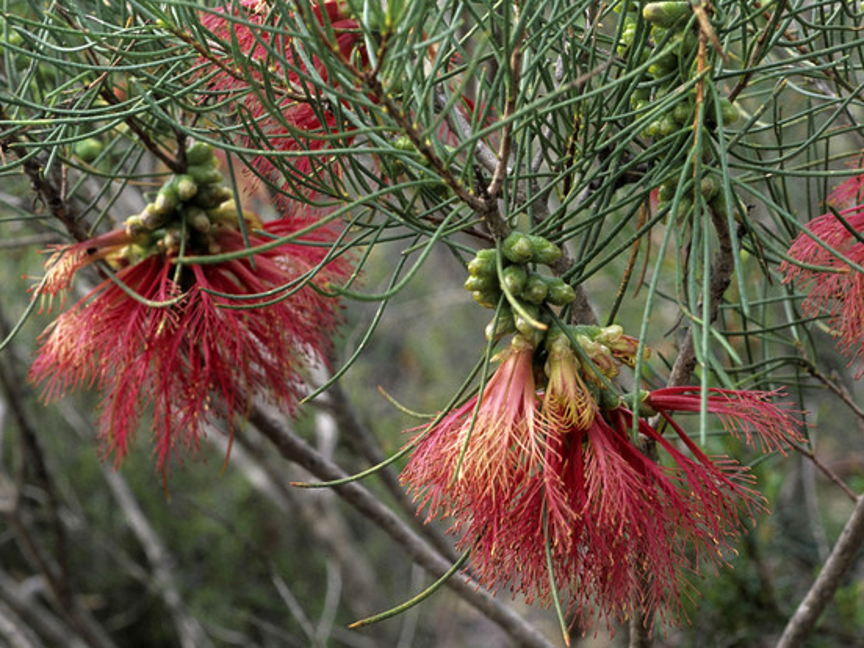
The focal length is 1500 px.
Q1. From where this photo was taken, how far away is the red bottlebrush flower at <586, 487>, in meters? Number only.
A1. 0.275

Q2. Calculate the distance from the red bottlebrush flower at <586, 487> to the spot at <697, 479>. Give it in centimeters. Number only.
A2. 2.5

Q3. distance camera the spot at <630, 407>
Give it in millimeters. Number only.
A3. 279

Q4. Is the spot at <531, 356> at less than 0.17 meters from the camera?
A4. no

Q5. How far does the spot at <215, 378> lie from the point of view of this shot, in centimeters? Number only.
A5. 34.7

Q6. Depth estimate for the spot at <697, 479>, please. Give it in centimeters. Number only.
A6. 28.9

